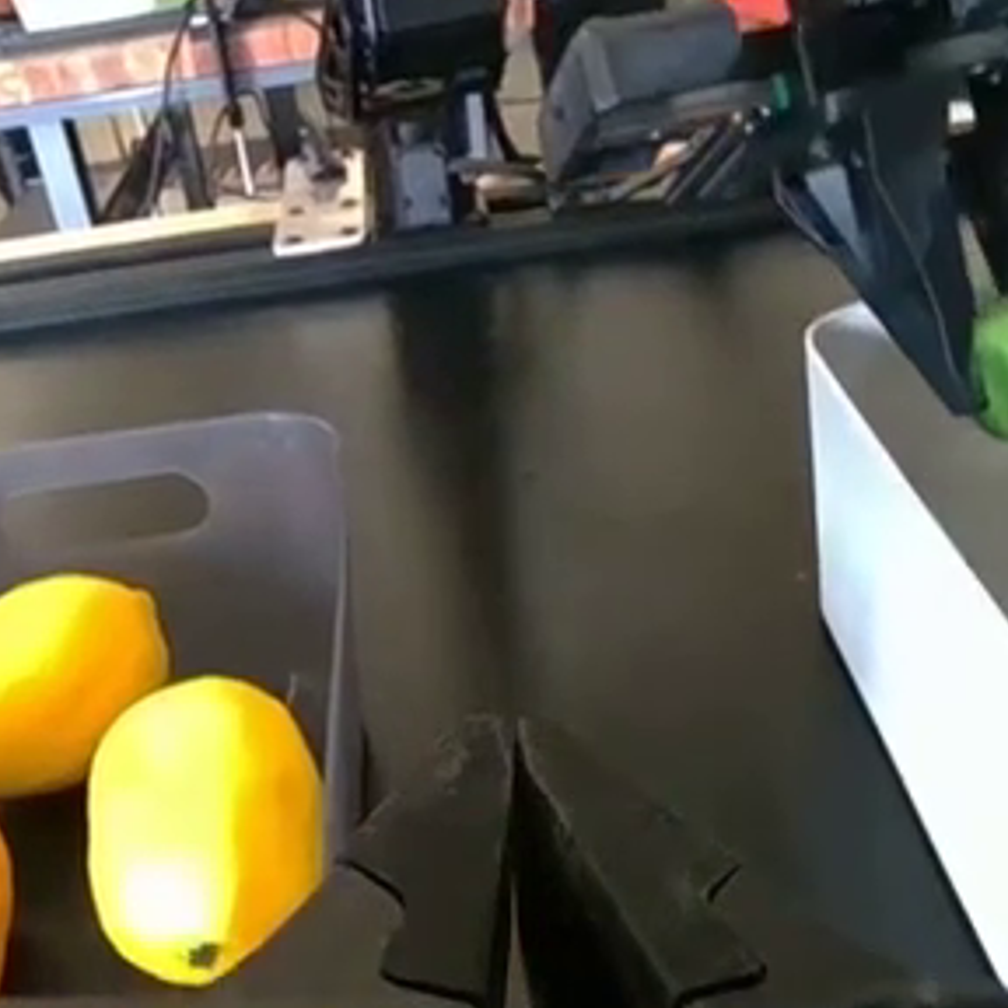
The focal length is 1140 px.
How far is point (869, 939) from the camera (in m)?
0.236
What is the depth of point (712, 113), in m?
0.246
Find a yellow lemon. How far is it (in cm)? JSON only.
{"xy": [208, 778], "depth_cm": 22.9}
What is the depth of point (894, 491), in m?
0.230
